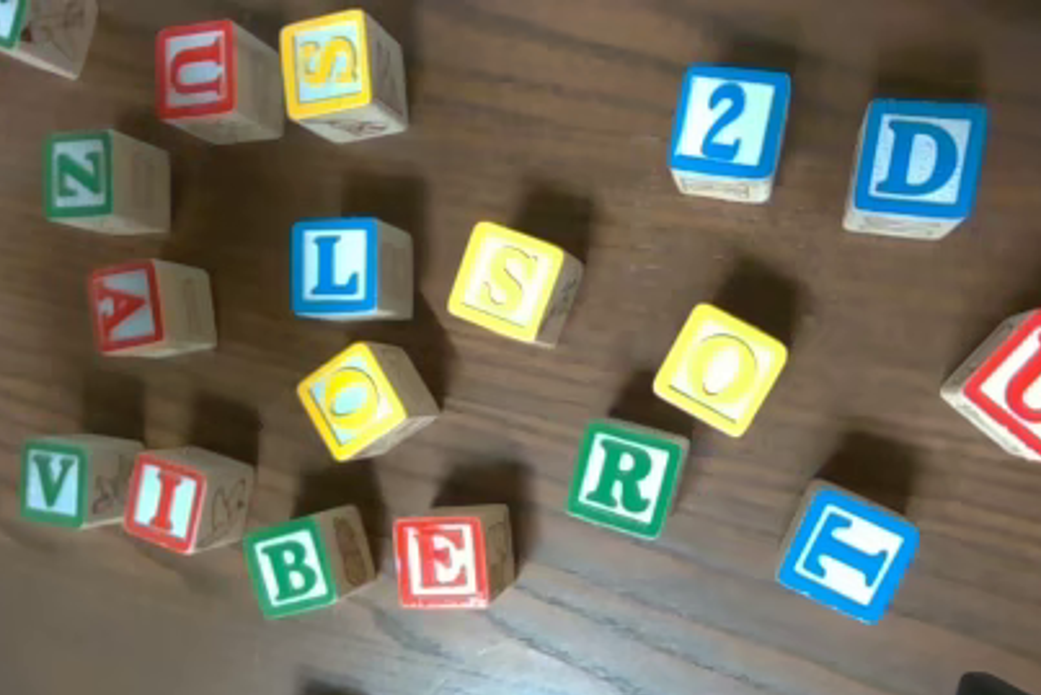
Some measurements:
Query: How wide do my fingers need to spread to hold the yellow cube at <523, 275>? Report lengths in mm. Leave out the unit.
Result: 36
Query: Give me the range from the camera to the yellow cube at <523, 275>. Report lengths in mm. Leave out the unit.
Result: 254
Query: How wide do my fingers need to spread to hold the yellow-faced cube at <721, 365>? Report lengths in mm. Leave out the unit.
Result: 30
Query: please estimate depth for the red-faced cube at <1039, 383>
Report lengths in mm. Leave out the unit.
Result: 220
